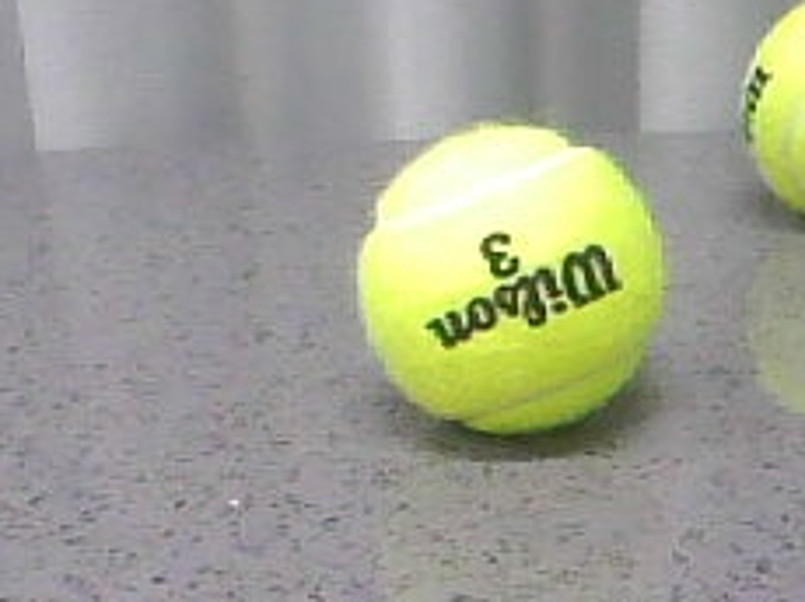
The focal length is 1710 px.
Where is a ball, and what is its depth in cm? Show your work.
Location: (516, 260)
Opposite edges: (370, 232), (656, 327)
Span in the image = sqrt((656 - 370)**2 + (327 - 232)**2) = 301 px
Real span ~ 6.5 cm
Depth = focal length * real span / span in the image = 1710 * 6.5 / 301 = 36.9 cm
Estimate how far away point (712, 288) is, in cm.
47.5
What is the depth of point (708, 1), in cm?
62.5
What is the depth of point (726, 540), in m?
0.335
